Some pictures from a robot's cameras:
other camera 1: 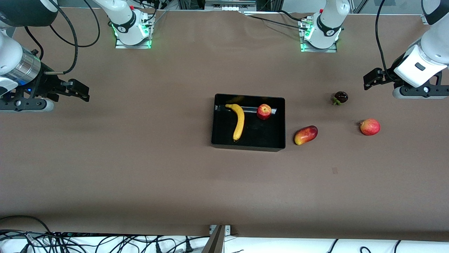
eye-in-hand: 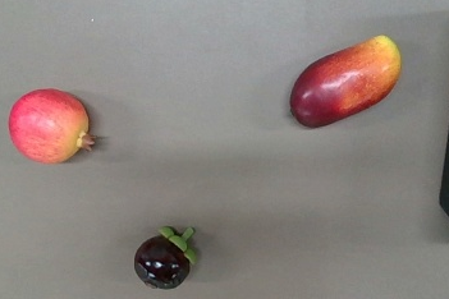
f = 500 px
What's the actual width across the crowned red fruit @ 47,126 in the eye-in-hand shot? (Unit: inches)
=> 3.1 in
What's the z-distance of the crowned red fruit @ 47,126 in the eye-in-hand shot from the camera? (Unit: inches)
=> 18.9 in
